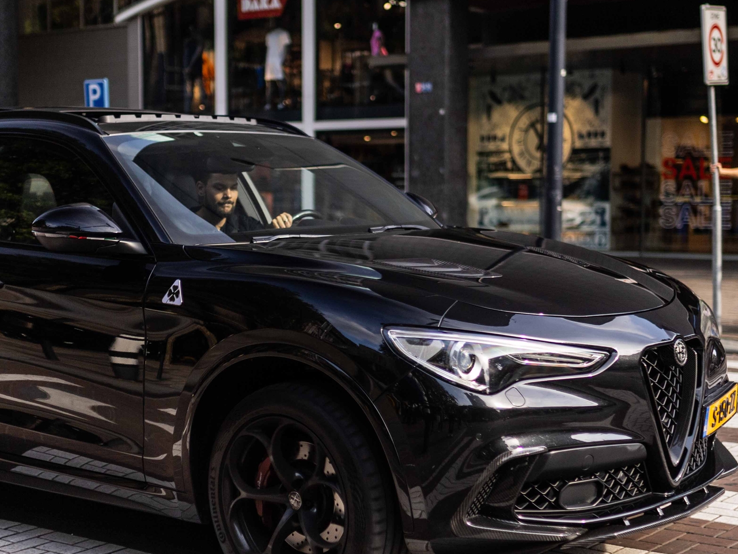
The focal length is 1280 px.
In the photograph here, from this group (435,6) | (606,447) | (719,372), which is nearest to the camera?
(606,447)

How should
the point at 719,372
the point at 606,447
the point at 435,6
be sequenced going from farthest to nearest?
the point at 435,6 → the point at 719,372 → the point at 606,447

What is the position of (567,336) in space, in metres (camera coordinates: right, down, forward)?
(0.65, 0.20, 4.22)

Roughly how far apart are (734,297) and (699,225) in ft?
26.1

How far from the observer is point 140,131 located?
5304 mm

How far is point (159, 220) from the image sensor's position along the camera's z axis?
15.9 feet

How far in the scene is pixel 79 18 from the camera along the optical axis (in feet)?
116

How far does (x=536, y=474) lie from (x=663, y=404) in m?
0.66

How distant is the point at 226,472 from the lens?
443 cm

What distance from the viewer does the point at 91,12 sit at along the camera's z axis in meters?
35.1

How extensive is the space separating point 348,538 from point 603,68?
21.6 m

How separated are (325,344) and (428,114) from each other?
1988 cm

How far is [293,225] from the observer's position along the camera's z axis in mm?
5176

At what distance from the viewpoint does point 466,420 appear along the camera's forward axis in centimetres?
396

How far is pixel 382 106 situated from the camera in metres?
26.3

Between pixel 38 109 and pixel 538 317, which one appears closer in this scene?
pixel 538 317

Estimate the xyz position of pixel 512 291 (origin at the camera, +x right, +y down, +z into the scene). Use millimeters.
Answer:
(491, 50, 4382)

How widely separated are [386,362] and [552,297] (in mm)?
713

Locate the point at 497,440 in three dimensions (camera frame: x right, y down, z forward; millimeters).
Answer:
(401, 511, 3983)

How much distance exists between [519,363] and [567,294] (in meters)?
0.49

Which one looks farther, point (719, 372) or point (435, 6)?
point (435, 6)

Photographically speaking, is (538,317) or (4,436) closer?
(538,317)

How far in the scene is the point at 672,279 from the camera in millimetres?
5314
